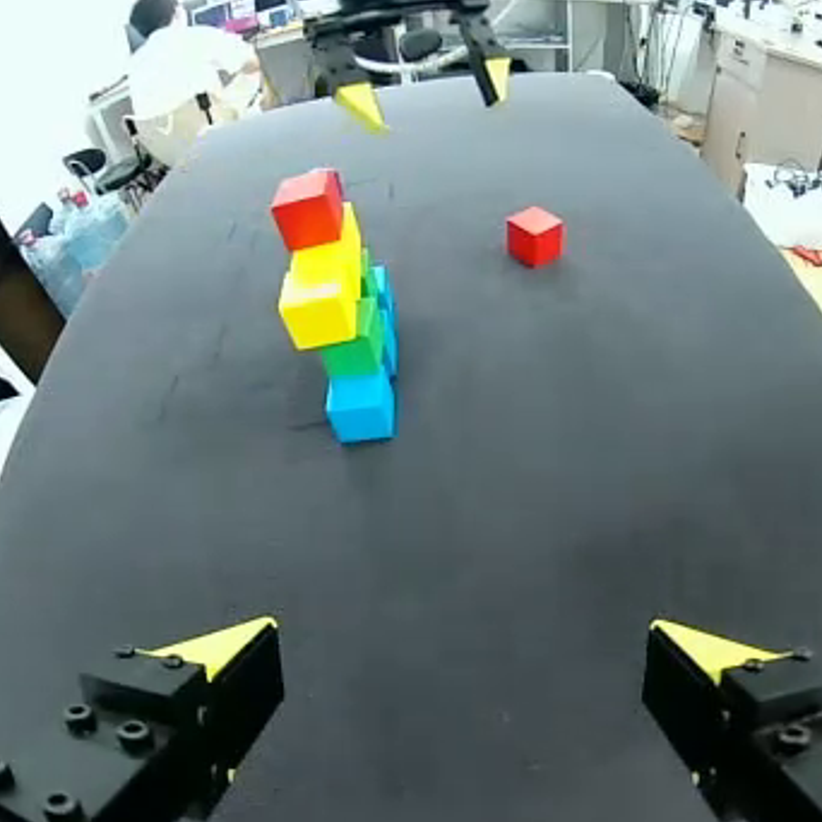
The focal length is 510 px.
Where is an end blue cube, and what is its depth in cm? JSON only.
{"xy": [359, 402], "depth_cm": 26.1}
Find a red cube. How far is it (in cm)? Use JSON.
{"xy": [306, 205], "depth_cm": 22.5}
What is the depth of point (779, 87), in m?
1.26
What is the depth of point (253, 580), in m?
0.24
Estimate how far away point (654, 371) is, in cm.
29.7
